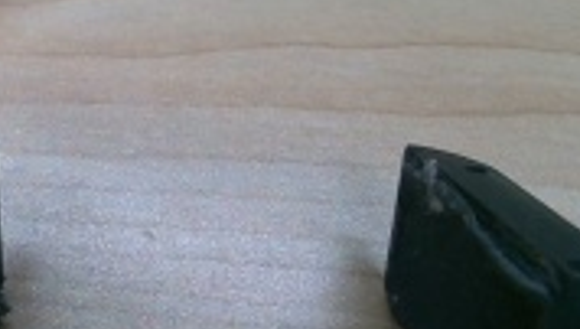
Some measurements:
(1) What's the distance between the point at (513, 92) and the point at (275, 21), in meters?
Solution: 0.044
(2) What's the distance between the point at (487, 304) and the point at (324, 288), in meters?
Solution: 0.036
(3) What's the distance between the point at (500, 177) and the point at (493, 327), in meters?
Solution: 0.020
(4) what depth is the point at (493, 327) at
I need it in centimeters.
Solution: 7.9
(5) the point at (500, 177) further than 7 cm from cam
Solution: Yes.
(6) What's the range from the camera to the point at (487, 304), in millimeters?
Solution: 80
